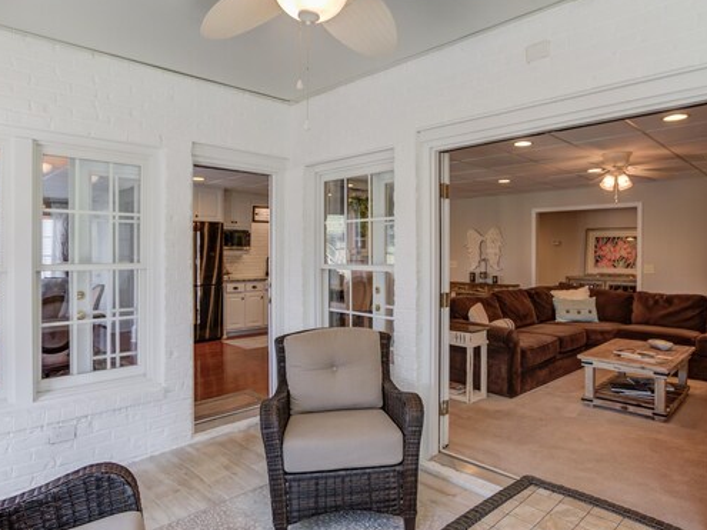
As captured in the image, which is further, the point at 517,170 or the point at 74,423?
the point at 517,170

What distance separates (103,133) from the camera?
3105mm

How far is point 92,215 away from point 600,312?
624cm

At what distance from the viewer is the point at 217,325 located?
7424 millimetres

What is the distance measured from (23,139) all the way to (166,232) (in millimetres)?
962

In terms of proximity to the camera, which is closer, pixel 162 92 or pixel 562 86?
pixel 562 86

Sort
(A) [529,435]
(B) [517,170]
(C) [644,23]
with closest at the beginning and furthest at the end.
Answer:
(C) [644,23], (A) [529,435], (B) [517,170]

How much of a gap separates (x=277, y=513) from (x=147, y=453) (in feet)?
4.81

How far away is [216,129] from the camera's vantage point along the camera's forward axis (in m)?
3.62

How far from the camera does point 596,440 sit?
346 centimetres

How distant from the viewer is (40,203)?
297cm

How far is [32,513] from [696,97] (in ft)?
10.1

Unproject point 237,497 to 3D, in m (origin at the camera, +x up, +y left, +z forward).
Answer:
(-1.32, 0.65, 2.71)

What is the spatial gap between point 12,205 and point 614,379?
5120 mm

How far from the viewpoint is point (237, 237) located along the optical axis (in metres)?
7.89

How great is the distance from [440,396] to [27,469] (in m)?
2.54

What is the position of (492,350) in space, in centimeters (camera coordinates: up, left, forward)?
(-84, -136, 458)

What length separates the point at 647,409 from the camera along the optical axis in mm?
3949

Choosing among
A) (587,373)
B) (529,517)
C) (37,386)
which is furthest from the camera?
(587,373)

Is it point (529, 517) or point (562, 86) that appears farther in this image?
point (562, 86)

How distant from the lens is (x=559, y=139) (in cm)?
437

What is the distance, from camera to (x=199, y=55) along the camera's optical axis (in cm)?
309

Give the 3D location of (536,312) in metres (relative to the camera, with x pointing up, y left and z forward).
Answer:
(-0.62, -2.42, 6.15)
